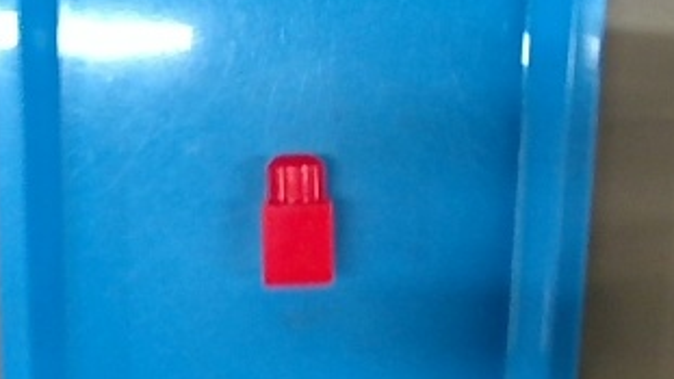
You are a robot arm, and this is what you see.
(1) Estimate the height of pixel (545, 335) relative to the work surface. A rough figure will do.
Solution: Its height is 22 mm.
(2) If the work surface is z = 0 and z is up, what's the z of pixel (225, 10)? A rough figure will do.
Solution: It's 0 mm up.
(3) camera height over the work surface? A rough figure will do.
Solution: The camera is at 397 mm.
